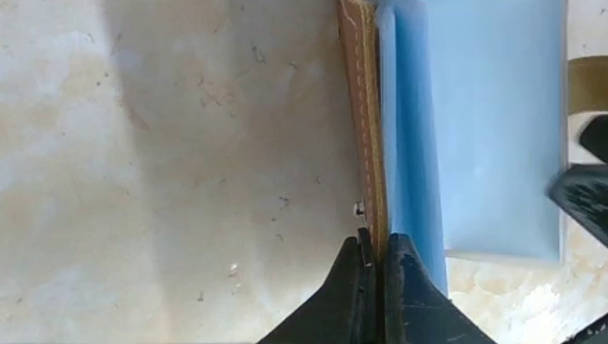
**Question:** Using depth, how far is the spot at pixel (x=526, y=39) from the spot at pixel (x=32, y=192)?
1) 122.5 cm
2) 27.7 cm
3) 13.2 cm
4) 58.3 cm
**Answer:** 3)

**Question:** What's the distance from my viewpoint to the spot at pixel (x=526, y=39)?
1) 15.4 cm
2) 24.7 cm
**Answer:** 1)

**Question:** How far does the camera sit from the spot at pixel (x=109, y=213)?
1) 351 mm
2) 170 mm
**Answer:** 2)

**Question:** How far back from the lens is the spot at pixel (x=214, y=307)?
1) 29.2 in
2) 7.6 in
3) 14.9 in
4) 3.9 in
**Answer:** 2)

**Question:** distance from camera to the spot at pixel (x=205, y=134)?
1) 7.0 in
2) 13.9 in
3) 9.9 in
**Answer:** 1)

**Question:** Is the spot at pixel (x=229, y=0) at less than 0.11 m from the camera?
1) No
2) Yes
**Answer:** 1)

